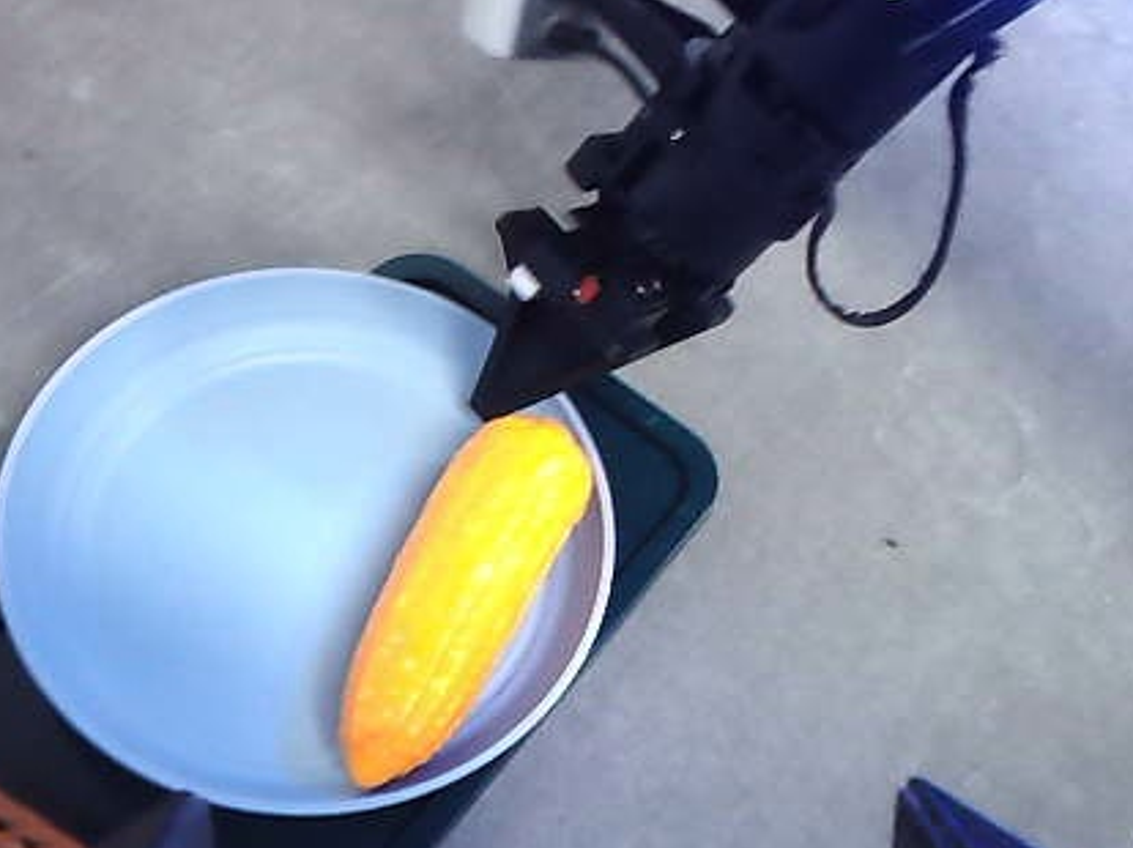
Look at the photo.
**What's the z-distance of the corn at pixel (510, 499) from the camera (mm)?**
Roughly 420 millimetres.

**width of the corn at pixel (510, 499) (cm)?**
Around 4.7 centimetres across.

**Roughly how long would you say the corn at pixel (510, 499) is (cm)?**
close to 14.0 centimetres

